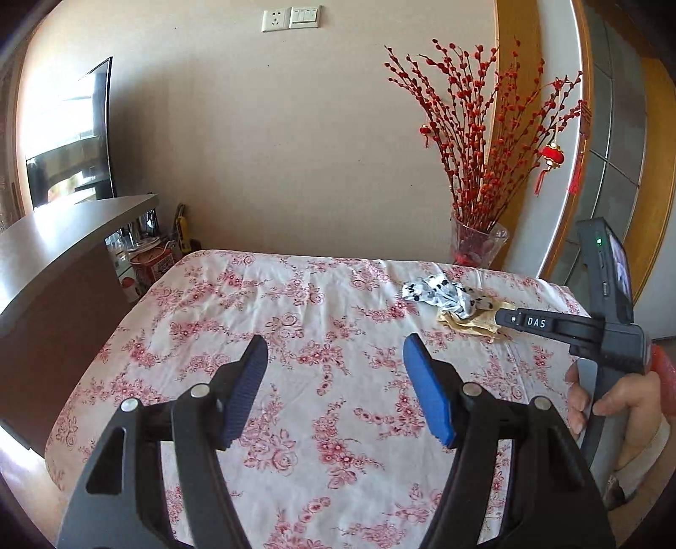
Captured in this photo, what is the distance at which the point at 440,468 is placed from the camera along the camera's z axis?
0.14m

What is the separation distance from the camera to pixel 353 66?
533mm

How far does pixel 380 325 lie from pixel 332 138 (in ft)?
1.93

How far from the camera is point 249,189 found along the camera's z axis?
0.77 m

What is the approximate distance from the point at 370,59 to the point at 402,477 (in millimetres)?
816

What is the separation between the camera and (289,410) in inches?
7.12

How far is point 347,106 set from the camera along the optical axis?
601 millimetres

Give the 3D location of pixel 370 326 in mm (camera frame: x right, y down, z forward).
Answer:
(36, 52, 266)

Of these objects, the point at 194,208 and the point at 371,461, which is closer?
the point at 371,461

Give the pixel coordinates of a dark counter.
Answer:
[64,254]

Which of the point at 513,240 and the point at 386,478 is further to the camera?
the point at 513,240

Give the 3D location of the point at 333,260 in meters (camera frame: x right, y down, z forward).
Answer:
(-0.003, -0.020, 0.347)

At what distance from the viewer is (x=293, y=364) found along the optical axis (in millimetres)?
219

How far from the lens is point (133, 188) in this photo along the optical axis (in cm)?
79.2

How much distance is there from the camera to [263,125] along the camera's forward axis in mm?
650

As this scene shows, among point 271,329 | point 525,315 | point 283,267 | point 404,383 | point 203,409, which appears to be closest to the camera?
point 203,409

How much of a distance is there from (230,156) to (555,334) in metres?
0.86

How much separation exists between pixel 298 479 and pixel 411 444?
0.09 metres
